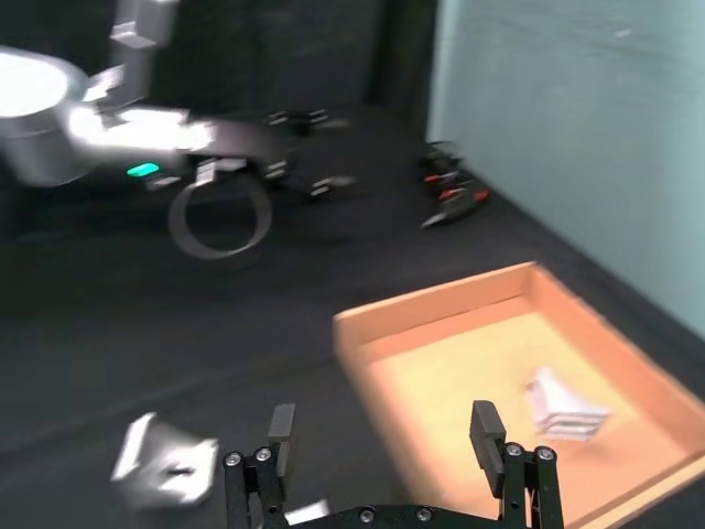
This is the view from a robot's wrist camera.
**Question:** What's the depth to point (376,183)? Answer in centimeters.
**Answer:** 59.9 centimeters

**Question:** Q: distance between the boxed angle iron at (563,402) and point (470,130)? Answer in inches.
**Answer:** 34.0 inches

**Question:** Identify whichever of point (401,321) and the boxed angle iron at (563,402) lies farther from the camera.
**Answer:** point (401,321)

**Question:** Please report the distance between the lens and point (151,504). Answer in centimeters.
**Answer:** 26.0 centimeters

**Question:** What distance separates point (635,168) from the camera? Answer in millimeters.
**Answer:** 692 millimeters

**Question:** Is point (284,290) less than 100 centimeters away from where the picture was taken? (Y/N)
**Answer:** Y

